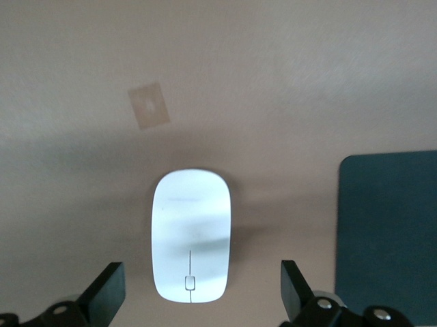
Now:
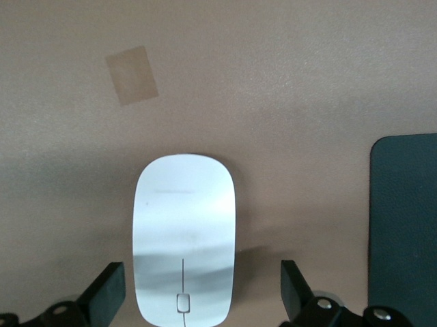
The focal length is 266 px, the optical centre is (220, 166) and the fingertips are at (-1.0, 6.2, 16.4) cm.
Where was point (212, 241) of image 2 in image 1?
[213, 237]
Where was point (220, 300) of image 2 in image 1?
[219, 281]
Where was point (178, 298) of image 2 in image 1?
[186, 279]
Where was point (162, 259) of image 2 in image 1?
[174, 250]
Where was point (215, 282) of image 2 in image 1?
[214, 267]
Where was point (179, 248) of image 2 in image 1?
[187, 242]
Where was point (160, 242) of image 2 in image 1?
[173, 238]
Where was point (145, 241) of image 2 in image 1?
[161, 237]
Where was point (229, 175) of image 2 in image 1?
[226, 186]
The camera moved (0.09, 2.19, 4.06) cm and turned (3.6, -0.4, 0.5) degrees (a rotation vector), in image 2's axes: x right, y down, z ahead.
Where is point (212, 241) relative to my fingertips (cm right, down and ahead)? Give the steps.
In image 1: (213, 237)
Lens distortion: small
With the camera's turn undone = (213, 237) rotated by (-3.6, 0.4, -0.5) degrees = (215, 255)
Parallax in y = 255 − 241 = 14 px
Pixels from centre = 255 − 166 = 89 px
Depth = (focal length × move down − pixels from centre × move ahead) / parallax = (266 × 2.19 − 89 × 4.06) / 14 = (582.54 − 361.34) / 14 = 221.2 / 14 = 15.8 cm
Right of the camera = (x − centre x) × depth / focal length = (212 − 220) × 15.8 / 266 = -0.5 cm
Down from the camera = (y − centre y) × depth / focal length = (241 − 166) × 15.8 / 266 = 4.5 cm
Offset = (right, down, depth) − fingertips = (-0.5, 4.5, 15.8) − (-1.0, 6.2, 16.4) = (0.5, -1.7, -0.6) cm
Would the fingertips close on that exact spot? maybe
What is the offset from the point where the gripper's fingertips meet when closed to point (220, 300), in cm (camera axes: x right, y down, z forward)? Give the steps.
In image 1: (219, 281)
Lens distortion: small
With the camera's turn undone = (219, 281) rotated by (-3.6, 0.4, -0.5) degrees = (222, 301)
Parallax in x = 222 − 220 = 2 px, too small to triangulate
Depth by eye ≈ 15.7 cm
Right of the camera = (x − centre x) × depth / focal length = (220 − 220) × 15.7 / 266 = 0.0 cm
Down from the camera = (y − centre y) × depth / focal length = (300 − 166) × 15.7 / 266 = 7.9 cm
Offset = (right, down, depth) − fingertips = (0.0, 7.9, 15.7) − (-1.0, 6.2, 16.4) = (1.0, 1.7, -0.7) cm
Would the fingertips close on that exact spot? maybe
